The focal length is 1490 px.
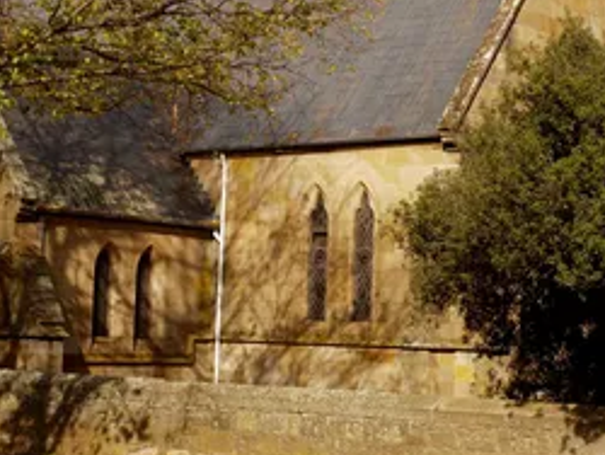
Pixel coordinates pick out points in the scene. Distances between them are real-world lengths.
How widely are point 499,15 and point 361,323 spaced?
644cm

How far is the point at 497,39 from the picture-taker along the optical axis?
1069 inches

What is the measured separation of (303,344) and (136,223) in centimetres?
422

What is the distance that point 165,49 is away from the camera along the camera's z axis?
55.6ft

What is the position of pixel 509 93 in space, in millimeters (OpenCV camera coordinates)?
(2911, -1891, 20885)

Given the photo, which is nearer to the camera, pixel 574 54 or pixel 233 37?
pixel 233 37

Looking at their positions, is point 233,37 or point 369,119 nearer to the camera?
point 233,37

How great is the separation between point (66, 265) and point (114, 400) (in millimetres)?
7869

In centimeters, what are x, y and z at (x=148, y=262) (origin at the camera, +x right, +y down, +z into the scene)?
(-317, 72, 3073)

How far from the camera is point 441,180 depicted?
75.8 ft

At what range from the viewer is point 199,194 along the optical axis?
32080 millimetres

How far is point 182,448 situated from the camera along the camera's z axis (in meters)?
21.0

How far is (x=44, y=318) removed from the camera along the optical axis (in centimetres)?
2659

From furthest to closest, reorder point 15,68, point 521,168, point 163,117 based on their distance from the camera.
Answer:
1. point 163,117
2. point 521,168
3. point 15,68

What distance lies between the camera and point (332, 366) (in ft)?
94.9

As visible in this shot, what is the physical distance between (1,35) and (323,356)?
1411 cm

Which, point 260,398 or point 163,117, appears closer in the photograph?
point 260,398

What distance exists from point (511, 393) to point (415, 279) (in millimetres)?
3371

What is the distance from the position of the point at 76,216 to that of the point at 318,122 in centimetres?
515

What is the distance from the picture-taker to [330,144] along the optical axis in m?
29.0

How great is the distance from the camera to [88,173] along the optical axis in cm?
3031

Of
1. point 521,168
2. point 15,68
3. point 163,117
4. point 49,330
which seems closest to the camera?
point 15,68

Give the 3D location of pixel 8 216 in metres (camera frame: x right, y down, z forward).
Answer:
(-5.65, -0.21, 28.57)
